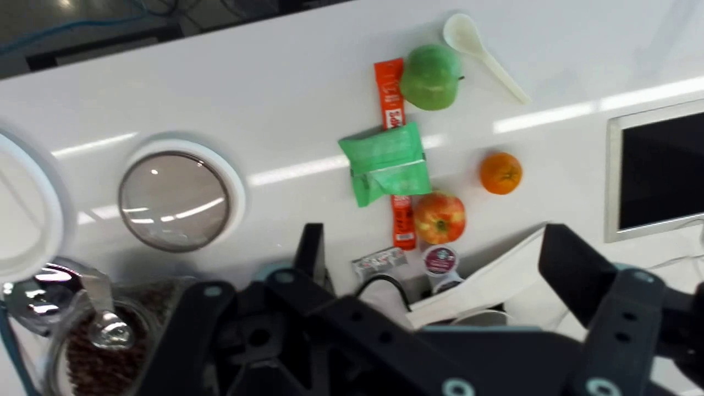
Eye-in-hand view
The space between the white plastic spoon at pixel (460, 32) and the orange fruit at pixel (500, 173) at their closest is 6.7 cm.
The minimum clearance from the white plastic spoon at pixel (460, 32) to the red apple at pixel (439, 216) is 13.5 cm.
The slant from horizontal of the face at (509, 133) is 0 deg.
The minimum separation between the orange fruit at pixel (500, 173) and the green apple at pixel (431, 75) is 10.7 cm.
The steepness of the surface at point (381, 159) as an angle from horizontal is 13 deg.
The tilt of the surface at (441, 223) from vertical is 84 deg.
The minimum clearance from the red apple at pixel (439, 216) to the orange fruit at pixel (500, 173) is 3.9 cm.
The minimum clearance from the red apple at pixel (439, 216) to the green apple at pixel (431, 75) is 11.0 cm.
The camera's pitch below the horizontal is 68 deg.
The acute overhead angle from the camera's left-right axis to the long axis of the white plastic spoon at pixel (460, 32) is 40 deg.
